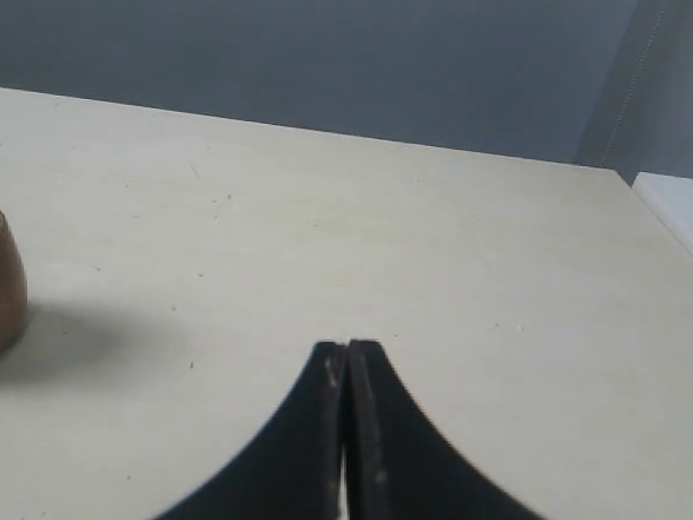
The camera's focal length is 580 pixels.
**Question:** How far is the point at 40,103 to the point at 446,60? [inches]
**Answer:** 21.2 inches

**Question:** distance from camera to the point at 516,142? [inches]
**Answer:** 36.3 inches

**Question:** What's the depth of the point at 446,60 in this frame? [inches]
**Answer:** 33.1 inches

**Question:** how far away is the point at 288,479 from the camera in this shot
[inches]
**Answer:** 2.8 inches

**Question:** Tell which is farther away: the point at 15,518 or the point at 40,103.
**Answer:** the point at 40,103

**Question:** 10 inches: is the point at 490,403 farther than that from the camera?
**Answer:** yes

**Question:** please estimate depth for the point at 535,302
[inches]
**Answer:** 17.8 inches

